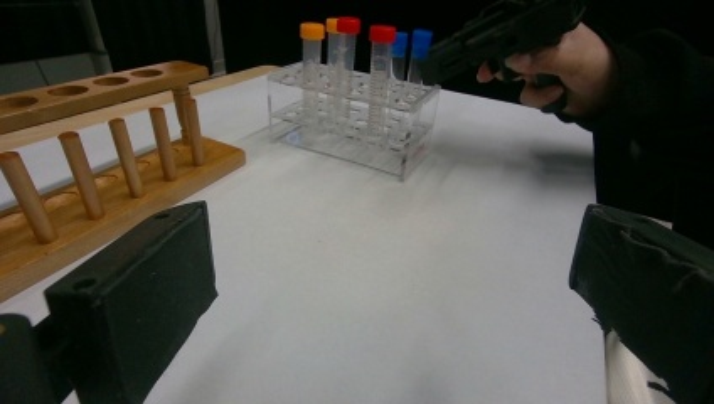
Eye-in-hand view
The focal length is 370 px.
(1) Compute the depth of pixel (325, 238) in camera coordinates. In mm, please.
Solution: 266
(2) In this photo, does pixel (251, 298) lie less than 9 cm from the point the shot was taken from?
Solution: No
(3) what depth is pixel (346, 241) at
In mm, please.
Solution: 265
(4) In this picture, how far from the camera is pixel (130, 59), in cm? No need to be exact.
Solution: 202
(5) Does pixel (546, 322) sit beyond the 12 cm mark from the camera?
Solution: Yes
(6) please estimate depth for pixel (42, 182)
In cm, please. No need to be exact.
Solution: 30
